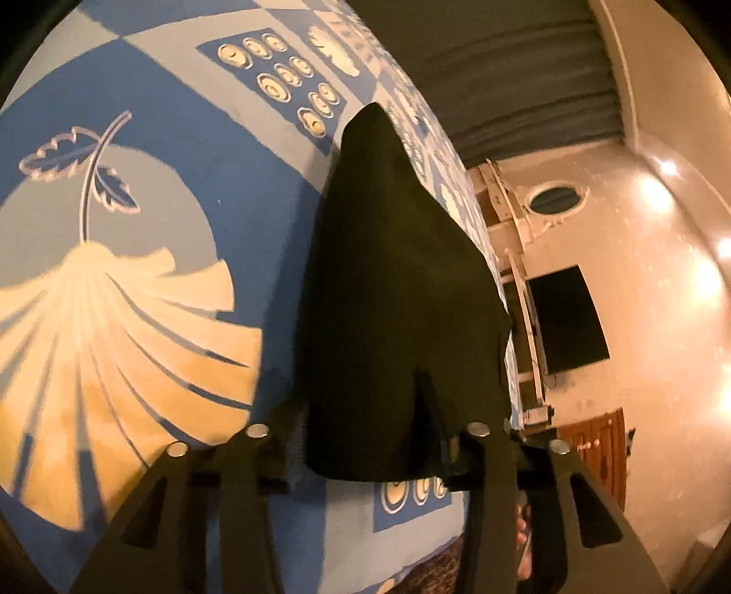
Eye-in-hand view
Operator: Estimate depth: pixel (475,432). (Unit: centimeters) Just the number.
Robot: 7.6
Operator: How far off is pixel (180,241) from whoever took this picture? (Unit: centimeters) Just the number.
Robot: 9.1
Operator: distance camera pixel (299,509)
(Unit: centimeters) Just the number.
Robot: 9.7
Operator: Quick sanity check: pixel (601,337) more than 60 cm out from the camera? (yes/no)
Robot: Yes.
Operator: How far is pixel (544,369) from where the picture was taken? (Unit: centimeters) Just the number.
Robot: 166.7
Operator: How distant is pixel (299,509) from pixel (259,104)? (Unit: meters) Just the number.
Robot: 0.240
